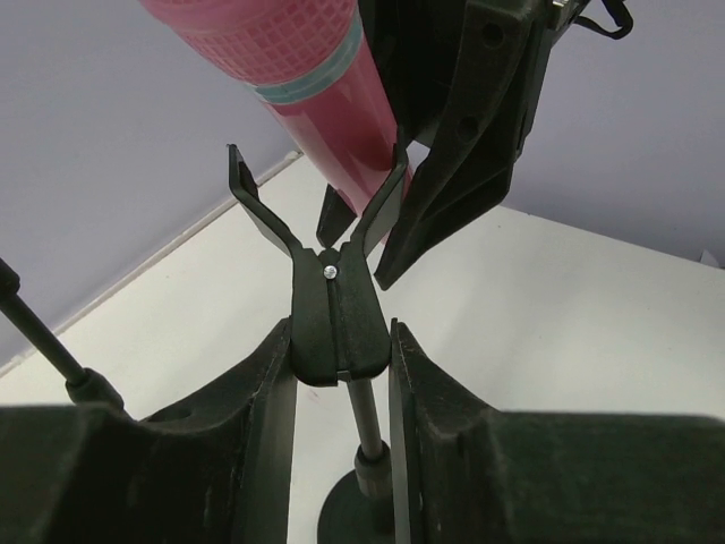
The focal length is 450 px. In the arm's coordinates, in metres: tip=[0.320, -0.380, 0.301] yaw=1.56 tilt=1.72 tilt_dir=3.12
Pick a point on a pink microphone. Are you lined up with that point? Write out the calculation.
Pink microphone: pixel (298, 51)
Spot straight below the gripper: (346, 333)
Offset right in the image ≈ -0.002 m
Offset up in the image ≈ 0.003 m
Image right, in the arm's axes = (cos(yaw), sin(yaw)) = (cos(1.56), sin(1.56)) = (0.011, 1.000)
Image up, in the arm's axes = (-sin(yaw), cos(yaw)) = (-1.000, 0.011)
Move = offset right × image right + offset up × image up = -0.002 × (0.011, 1.000) + 0.003 × (-1.000, 0.011) = (-0.003, -0.002) m
Target = tip + move = (0.320, -0.380) + (-0.003, -0.002) = (0.317, -0.382) m
Distance to move = √((-0.003)² + (-0.002)²) = 0.004 m
Lined up (within 0.02 m)? 0.004 < 0.02, so yes
